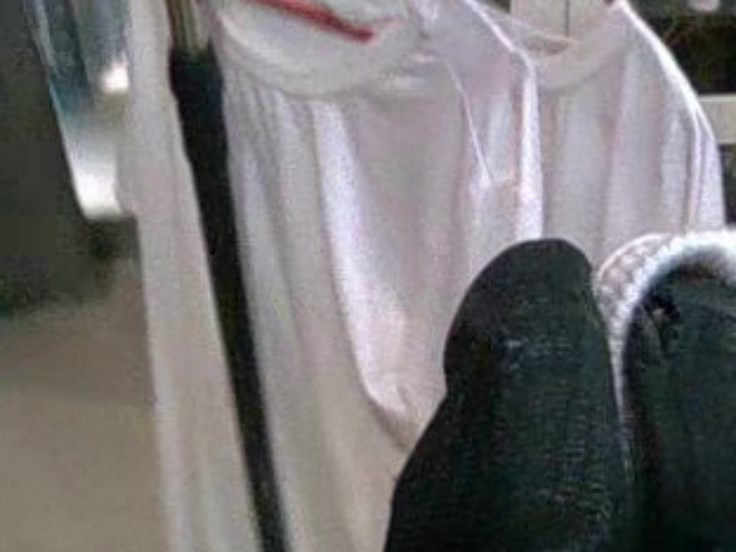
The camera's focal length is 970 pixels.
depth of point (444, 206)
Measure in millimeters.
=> Approximately 512 mm.
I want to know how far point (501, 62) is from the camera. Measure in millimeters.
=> Depth: 451 mm.
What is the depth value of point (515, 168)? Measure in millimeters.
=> Maybe 463 mm.
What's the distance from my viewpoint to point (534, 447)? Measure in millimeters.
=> The camera is 64 mm from point (534, 447).
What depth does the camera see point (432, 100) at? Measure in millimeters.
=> It's roughly 493 mm from the lens.
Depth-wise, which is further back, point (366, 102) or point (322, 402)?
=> It's point (322, 402).
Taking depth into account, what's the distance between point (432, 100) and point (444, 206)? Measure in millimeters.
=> ~57 mm
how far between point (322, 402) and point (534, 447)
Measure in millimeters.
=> About 585 mm, straight-line.
